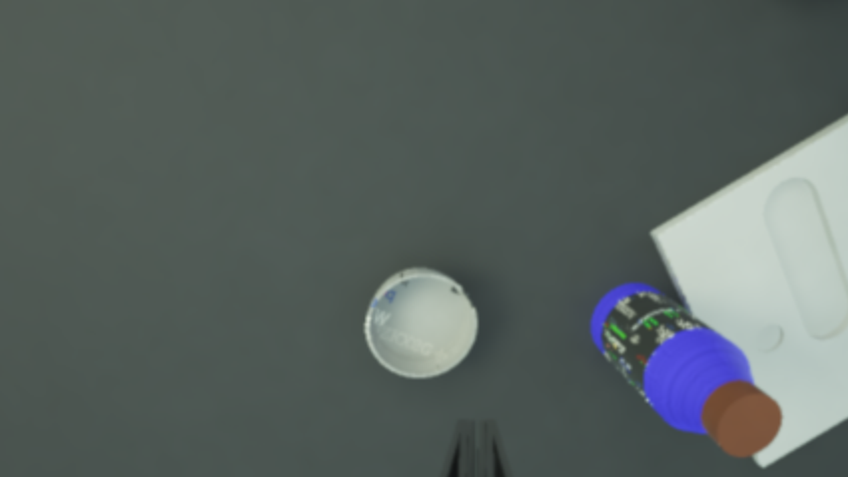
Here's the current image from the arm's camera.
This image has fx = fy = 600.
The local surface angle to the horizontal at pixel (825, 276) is 0 deg.
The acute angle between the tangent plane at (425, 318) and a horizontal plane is 0 deg.
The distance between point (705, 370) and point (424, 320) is 6 inches.
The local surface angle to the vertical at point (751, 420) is 90 deg.
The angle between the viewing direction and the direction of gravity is 15 deg.
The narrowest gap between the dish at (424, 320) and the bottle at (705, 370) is 3 inches.
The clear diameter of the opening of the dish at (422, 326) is 2 inches.
